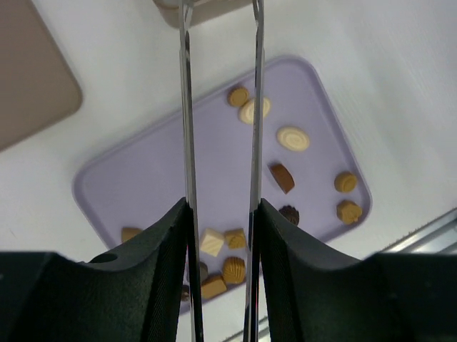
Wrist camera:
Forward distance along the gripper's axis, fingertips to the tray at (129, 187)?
4.6 inches
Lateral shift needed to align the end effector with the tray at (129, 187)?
4.4 inches to the left
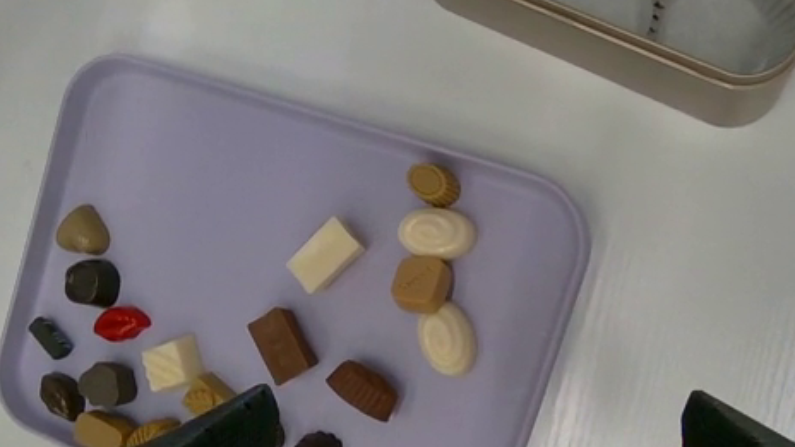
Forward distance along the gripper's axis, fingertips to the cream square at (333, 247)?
6.3 inches
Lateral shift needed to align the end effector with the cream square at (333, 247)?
3.0 inches to the left
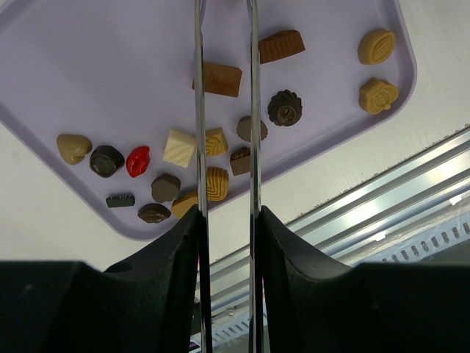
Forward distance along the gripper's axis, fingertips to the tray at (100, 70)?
5.2 inches
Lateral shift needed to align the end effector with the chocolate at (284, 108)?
1.7 inches to the right
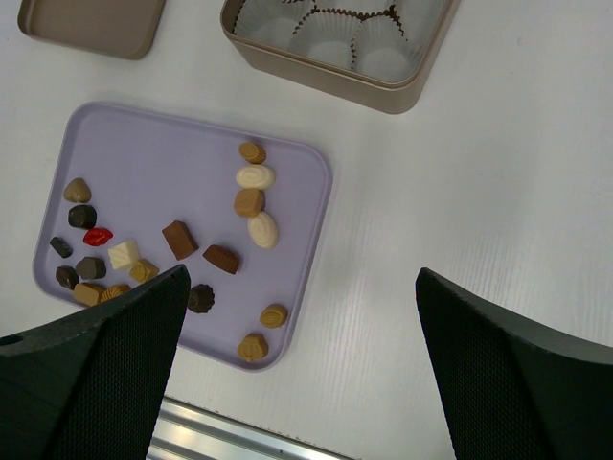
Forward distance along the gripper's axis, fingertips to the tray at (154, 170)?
8.7 inches
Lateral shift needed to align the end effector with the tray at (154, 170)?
6.4 inches to the left
